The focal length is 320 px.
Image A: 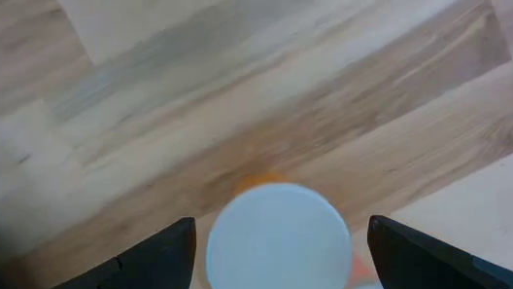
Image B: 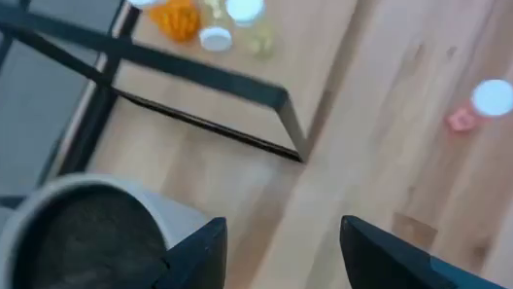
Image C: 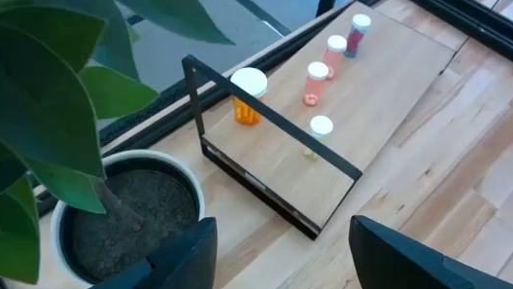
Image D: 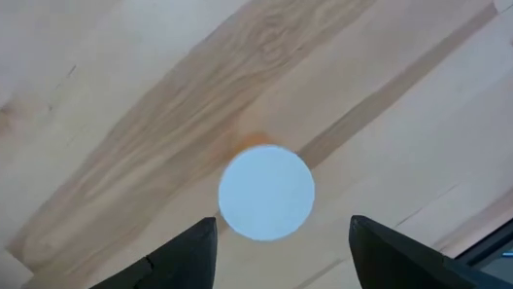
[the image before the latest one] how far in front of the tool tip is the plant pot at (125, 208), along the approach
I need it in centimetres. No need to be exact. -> Something like 14 cm.
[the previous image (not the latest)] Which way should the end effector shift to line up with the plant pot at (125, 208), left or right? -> Left.
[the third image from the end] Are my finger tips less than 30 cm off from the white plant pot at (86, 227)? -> yes
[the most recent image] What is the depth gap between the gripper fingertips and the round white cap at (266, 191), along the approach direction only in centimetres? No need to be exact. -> 3 cm forward.
